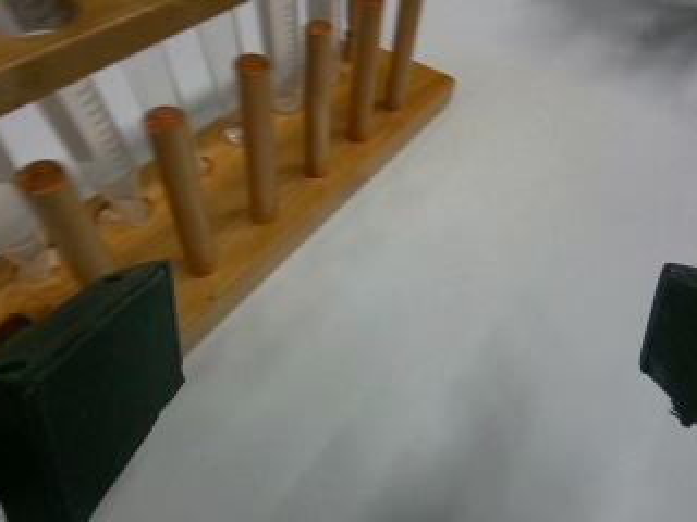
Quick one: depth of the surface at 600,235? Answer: 0.198 m
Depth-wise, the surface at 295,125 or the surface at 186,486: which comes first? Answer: The surface at 186,486
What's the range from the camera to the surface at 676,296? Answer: 0.077 m
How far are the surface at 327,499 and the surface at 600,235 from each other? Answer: 0.153 m
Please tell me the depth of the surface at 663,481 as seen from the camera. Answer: 0.137 m
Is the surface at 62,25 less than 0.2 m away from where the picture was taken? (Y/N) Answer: Y
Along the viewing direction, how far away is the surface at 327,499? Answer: 0.130 m
